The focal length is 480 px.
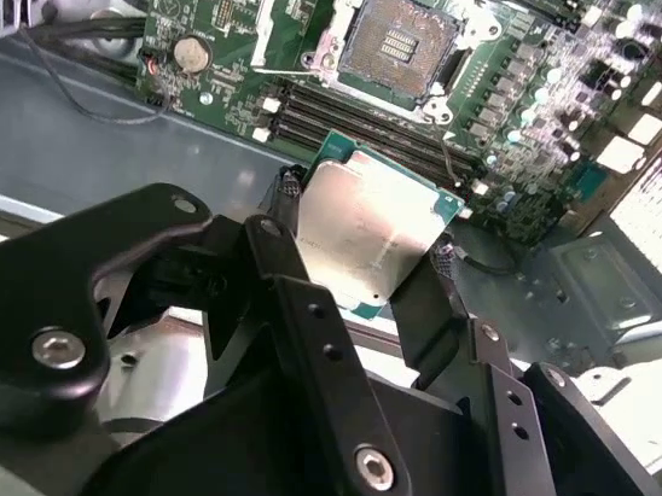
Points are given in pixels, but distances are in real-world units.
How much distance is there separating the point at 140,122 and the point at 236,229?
0.637 ft

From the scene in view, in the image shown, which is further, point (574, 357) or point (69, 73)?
point (69, 73)

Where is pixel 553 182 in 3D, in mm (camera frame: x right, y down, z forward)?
(155, -45, 336)

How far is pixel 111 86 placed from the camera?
0.30 meters

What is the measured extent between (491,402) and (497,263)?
0.799ft

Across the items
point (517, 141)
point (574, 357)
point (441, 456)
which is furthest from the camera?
point (517, 141)

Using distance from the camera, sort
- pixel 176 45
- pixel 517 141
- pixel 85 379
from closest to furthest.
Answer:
pixel 85 379
pixel 176 45
pixel 517 141

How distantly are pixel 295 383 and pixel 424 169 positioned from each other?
273 mm

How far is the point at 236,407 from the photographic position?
71 mm

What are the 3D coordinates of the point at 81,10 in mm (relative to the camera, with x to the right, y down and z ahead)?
(-154, -147, 292)

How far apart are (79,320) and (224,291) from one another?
4.5 centimetres

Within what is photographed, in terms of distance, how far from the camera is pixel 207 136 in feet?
1.01

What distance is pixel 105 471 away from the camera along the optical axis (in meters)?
0.06

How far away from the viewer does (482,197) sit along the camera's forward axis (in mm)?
343

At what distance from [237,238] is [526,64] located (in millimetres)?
243

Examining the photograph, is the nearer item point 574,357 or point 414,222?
point 414,222

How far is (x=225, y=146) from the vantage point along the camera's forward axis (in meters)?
0.31

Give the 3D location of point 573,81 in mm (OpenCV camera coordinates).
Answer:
(149, -103, 297)

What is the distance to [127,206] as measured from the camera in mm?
96

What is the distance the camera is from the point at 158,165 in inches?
10.17

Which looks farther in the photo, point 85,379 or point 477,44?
point 477,44

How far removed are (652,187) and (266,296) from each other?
280 mm

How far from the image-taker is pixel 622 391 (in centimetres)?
23.5
